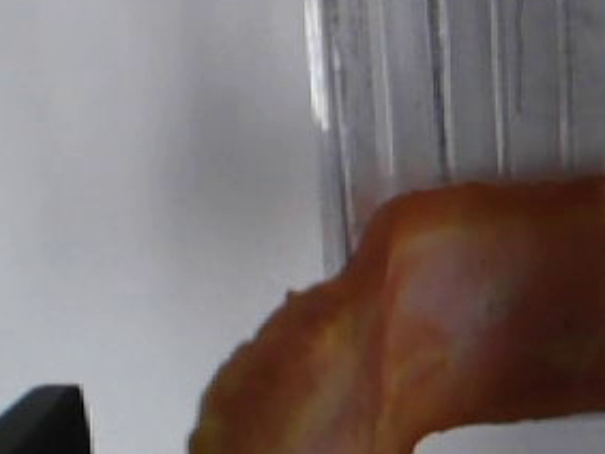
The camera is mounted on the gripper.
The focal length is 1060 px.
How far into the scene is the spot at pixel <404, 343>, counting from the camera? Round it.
18 centimetres.
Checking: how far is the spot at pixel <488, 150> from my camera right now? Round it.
18 centimetres.
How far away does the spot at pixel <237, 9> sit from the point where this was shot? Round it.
18 centimetres.
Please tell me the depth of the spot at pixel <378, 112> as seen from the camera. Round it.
18 centimetres.
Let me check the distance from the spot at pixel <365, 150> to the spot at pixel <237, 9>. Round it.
3 centimetres.
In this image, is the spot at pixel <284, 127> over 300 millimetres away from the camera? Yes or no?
No.
